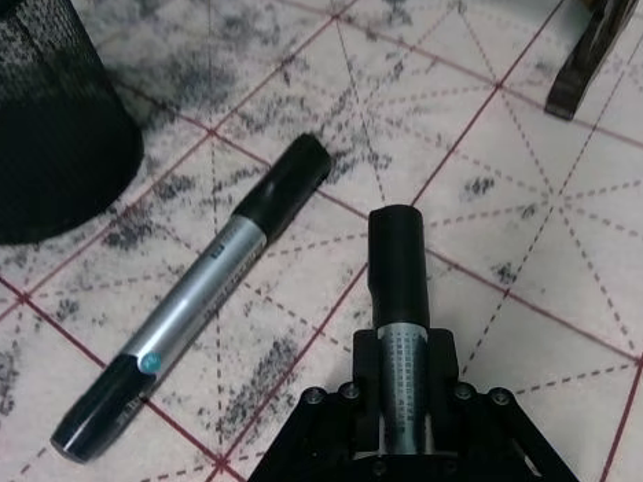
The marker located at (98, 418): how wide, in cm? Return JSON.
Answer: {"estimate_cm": 1.6}
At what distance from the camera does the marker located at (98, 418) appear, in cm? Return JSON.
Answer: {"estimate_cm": 16.2}
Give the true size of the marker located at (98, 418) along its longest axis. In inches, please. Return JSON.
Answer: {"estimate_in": 5.3}
